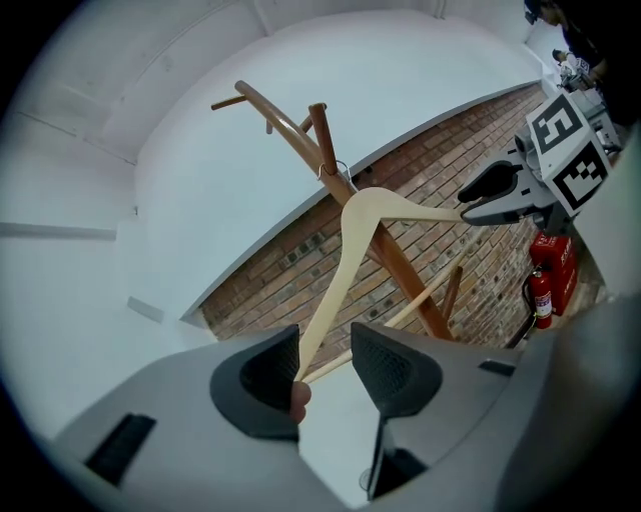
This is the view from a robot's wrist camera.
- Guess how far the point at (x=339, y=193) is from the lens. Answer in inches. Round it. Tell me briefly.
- 8 inches from the camera.
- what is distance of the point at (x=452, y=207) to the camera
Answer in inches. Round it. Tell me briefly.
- Estimated at 21 inches.
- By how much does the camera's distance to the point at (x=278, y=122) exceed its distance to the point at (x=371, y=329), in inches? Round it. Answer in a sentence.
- The point at (x=278, y=122) is farther by 5 inches.
